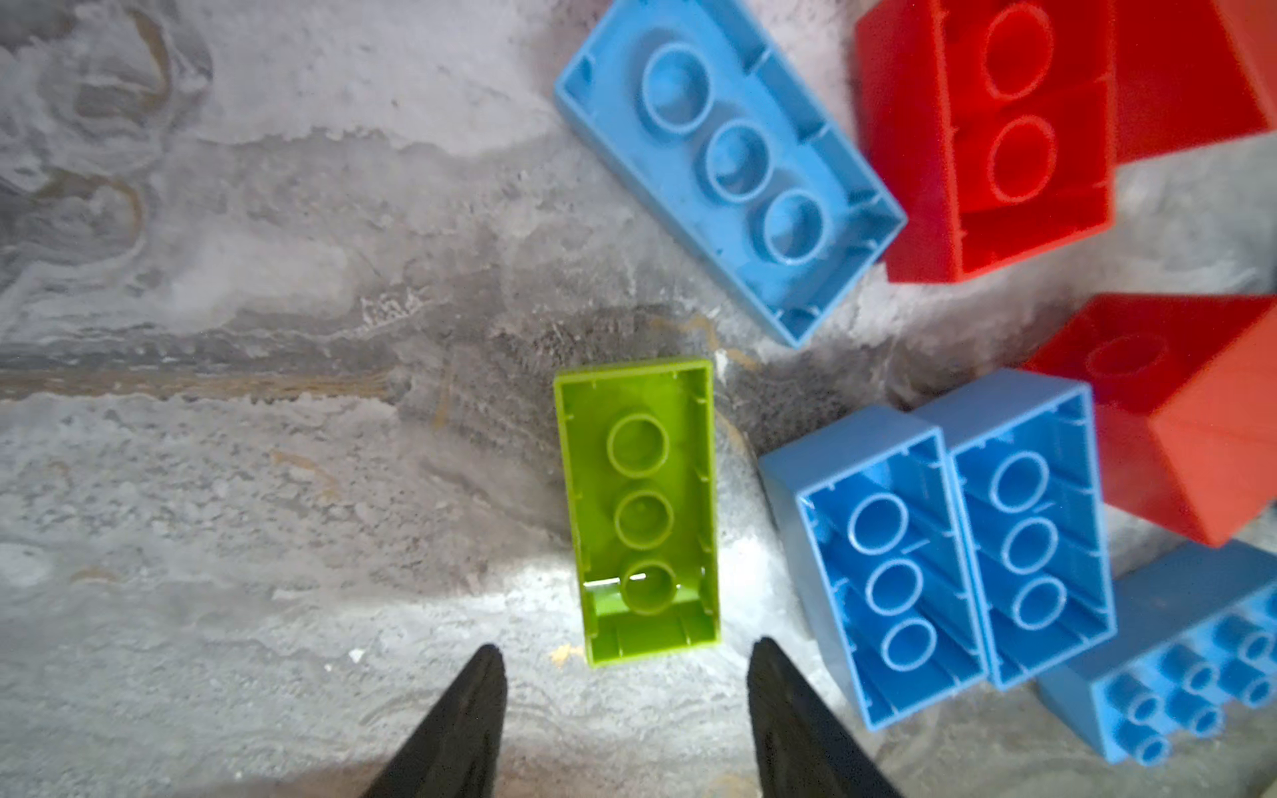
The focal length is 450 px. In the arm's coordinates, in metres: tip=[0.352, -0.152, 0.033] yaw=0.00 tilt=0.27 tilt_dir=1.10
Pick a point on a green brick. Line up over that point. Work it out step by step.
Green brick: at (636, 411)
Spot straight below the gripper: (614, 633)
Error right in the image ≈ 0.005 m
Error up in the image ≈ 0.050 m
Image right, in the arm's axes = (cos(yaw), sin(yaw)) = (cos(0.00), sin(0.00)) = (1.000, 0.000)
Image up, in the arm's axes = (-sin(yaw), cos(yaw)) = (0.000, 1.000)
Move = error right · image right + error up · image up = 0.005 · (1.000, 0.000) + 0.050 · (0.000, 1.000) = (0.005, 0.050) m
Goal = tip + move = (0.352, -0.152) + (0.005, 0.050) = (0.357, -0.102) m
Distance to move = √(0.005² + 0.050²) = 0.050 m
Lined up before moving (within 0.02 m)? 0.050 ≥ 0.02, so no
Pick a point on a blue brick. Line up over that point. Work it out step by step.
Blue brick: at (680, 92)
Spot straight below the gripper: (614, 633)
Error right in the image ≈ 0.013 m
Error up in the image ≈ 0.106 m
Image right, in the arm's axes = (cos(yaw), sin(yaw)) = (cos(0.00), sin(0.00)) = (1.000, 0.000)
Image up, in the arm's axes = (-sin(yaw), cos(yaw)) = (0.000, 1.000)
Move = error right · image right + error up · image up = 0.013 · (1.000, 0.000) + 0.106 · (0.000, 1.000) = (0.013, 0.106) m
Goal = tip + move = (0.352, -0.152) + (0.013, 0.106) = (0.365, -0.046) m
Distance to move = √(0.013² + 0.106²) = 0.107 m
Lined up before moving (within 0.02 m)? 0.107 ≥ 0.02, so no
